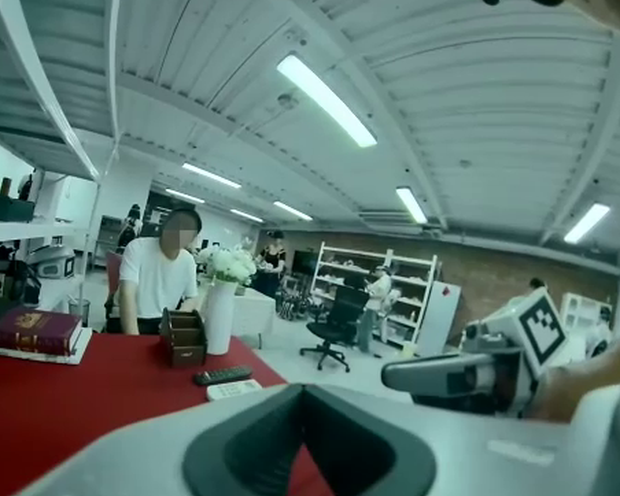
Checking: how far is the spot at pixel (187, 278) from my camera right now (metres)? 1.20 m.
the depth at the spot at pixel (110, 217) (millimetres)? 3738 mm.
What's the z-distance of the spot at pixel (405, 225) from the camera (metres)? 4.39 m.
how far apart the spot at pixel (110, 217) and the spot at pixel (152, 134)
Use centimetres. 235 cm.
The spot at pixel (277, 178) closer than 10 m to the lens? Yes.
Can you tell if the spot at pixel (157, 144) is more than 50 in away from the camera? Yes.
